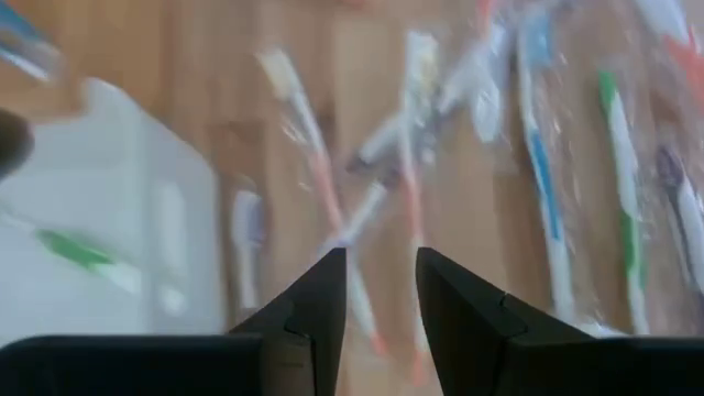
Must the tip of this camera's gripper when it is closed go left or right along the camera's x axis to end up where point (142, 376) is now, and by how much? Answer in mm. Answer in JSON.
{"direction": "left", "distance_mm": 31}

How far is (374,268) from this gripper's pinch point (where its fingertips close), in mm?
88

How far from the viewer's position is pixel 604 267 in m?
0.188

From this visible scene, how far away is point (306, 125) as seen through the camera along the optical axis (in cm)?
21.0

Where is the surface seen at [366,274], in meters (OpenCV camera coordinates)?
(0.007, 0.040, 0.196)

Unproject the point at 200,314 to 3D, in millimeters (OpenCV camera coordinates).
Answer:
(-75, 55, 173)

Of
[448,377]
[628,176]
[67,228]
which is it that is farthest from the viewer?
[67,228]

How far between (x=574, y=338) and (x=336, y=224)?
0.154 meters

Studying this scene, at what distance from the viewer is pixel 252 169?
0.214 metres

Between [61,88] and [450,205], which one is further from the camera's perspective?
[61,88]

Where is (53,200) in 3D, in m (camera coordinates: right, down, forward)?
(-0.183, 0.000, 0.215)

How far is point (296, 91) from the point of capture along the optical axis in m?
0.213

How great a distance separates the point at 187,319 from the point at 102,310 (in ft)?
0.272

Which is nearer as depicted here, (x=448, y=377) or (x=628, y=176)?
(x=448, y=377)

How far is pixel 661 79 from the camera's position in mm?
195

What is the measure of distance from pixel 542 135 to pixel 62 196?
28.6 cm

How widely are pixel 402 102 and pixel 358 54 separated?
0.042 meters

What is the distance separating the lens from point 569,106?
7.91 inches

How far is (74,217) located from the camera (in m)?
0.212

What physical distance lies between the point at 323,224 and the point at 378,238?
3.3 centimetres

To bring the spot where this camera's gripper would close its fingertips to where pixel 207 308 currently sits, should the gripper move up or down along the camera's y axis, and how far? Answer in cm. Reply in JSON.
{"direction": "down", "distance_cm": 3.5}

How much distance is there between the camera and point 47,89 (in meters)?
0.226

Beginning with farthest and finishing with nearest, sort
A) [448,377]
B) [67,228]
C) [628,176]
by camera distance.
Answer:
1. [67,228]
2. [628,176]
3. [448,377]

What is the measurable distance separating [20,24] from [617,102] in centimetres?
35.0

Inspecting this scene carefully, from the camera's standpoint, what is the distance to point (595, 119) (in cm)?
19.9

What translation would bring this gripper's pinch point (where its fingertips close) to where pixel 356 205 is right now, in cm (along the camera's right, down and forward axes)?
(-0.9, -1.7, 9.2)

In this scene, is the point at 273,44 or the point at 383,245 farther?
the point at 273,44
